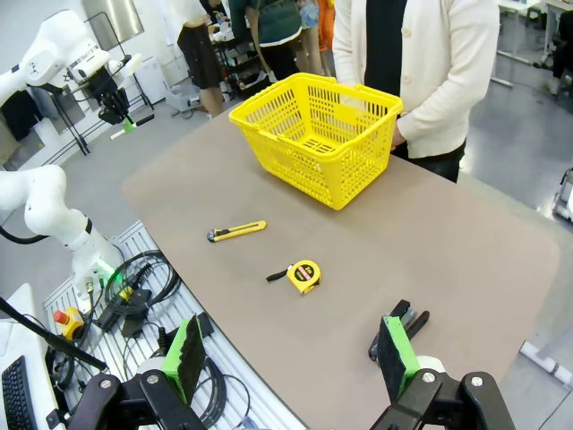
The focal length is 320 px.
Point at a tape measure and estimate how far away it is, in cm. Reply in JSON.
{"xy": [303, 273], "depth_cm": 61.6}
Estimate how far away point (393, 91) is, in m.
0.782
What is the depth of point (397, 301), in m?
0.549
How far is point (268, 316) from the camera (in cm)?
59.2
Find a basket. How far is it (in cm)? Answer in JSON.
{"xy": [319, 133], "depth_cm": 91.0}
